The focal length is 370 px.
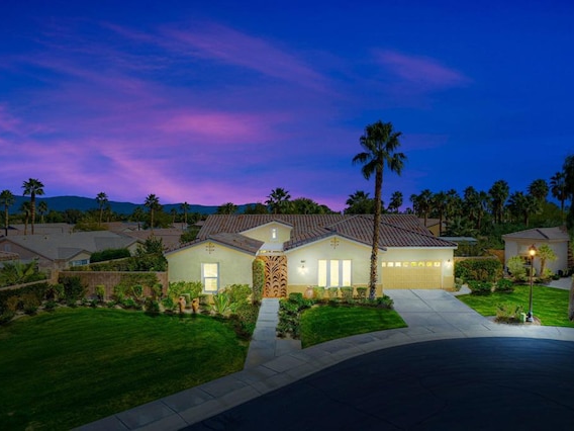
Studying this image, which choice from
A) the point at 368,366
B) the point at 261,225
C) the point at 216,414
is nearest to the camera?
the point at 216,414

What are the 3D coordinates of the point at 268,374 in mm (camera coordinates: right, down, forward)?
(-605, 5237, 12216)

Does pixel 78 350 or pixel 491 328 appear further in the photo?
pixel 491 328

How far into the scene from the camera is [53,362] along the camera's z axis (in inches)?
519

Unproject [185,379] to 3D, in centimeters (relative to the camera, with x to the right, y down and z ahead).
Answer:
(-318, 517, 1176)

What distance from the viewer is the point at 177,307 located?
20.5 meters

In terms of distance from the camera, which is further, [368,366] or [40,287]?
[40,287]

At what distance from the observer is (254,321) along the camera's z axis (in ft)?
61.0

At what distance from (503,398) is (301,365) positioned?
6217 millimetres

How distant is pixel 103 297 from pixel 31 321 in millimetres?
4510

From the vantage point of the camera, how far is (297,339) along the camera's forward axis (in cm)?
1593

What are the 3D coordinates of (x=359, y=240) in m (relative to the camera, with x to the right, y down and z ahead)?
(4.78, 1.65, 24.36)

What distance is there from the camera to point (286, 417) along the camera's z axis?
9477 mm

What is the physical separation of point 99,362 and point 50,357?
6.73 feet

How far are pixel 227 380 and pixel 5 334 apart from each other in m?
11.1

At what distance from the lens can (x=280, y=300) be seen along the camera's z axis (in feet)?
72.6

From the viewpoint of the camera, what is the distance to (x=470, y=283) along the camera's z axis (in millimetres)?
25723

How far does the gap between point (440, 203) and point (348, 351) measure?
5984cm

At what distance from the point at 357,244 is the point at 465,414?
15.3m

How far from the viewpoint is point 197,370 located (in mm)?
12460

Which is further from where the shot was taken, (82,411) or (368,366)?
(368,366)

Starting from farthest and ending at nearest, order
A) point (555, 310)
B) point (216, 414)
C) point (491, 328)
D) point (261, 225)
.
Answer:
point (261, 225) > point (555, 310) > point (491, 328) > point (216, 414)

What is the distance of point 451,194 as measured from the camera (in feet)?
229
